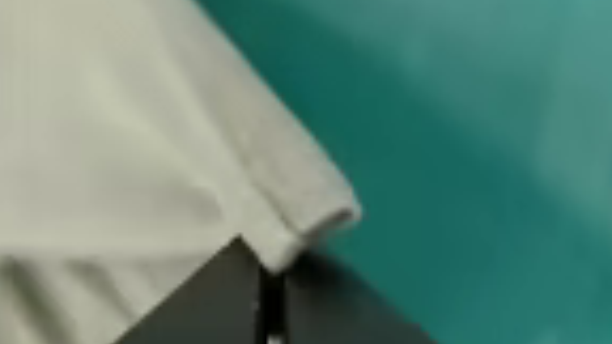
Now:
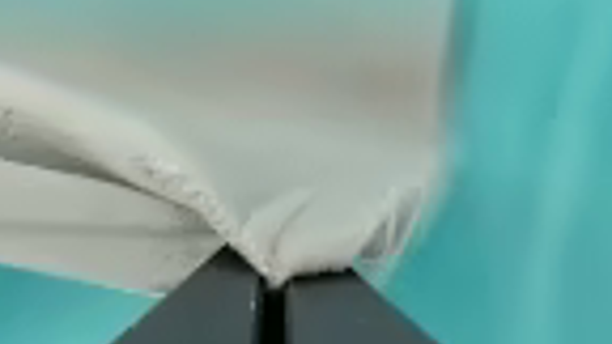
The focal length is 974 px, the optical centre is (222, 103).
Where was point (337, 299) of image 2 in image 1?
on the gripper
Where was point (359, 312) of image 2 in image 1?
on the gripper
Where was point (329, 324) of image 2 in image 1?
on the gripper
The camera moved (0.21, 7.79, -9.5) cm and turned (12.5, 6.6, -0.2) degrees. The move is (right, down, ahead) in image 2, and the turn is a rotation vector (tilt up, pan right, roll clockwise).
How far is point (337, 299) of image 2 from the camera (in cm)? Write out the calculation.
In image 1: it moves with the camera, so can't triangulate
Depth ≈ 13.4 cm
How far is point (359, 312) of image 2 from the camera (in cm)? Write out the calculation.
In image 1: it moves with the camera, so can't triangulate
Depth ≈ 12.9 cm
